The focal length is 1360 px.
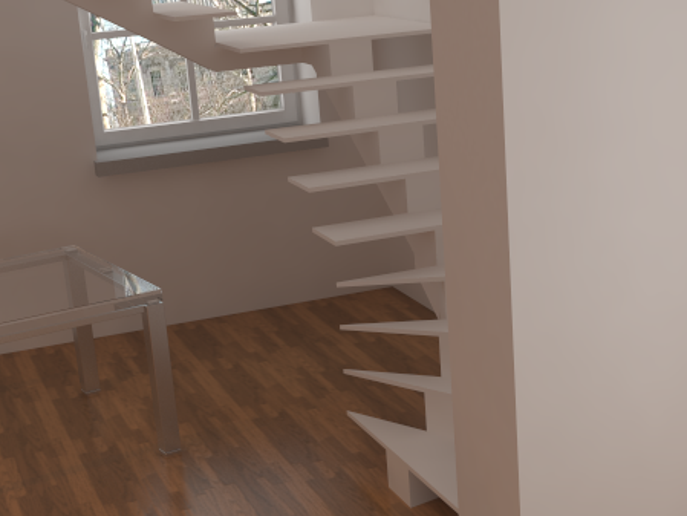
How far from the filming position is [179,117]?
982 cm

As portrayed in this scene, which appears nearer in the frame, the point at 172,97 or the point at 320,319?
the point at 320,319

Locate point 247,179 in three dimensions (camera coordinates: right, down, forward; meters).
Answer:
(-0.55, -0.45, 7.88)

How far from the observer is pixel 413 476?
5229 mm

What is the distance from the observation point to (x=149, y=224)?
7.74 metres

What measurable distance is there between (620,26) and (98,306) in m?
2.63

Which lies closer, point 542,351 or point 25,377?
point 542,351

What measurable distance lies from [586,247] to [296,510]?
1811mm

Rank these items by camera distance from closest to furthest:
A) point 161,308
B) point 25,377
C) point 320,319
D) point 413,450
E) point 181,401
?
point 413,450
point 161,308
point 181,401
point 25,377
point 320,319

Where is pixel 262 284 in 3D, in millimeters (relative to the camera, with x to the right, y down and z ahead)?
(-477, 156, 8046)

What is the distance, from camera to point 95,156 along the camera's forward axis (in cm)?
756

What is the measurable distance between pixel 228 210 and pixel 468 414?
11.8ft

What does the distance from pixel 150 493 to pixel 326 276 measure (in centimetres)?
282

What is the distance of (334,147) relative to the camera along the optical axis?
316 inches

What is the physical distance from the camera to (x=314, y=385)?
671 cm

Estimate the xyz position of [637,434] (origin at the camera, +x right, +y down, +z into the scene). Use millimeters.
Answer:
(958, 573, 4363)

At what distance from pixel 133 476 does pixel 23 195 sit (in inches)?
89.9

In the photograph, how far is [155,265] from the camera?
7802mm

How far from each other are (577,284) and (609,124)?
0.49 meters

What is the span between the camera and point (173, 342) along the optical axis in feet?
24.9

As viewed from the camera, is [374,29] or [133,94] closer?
[374,29]

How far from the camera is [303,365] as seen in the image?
7018 millimetres

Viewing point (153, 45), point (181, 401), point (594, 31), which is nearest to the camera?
point (594, 31)
